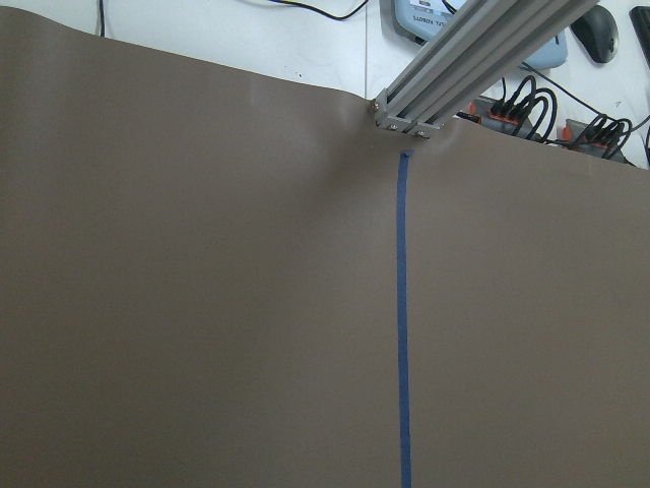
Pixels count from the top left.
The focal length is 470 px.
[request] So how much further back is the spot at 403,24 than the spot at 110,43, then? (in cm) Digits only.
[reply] 23.0
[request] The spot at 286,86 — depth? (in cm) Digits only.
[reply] 45.0
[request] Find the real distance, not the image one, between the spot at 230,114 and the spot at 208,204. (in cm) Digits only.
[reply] 8.8
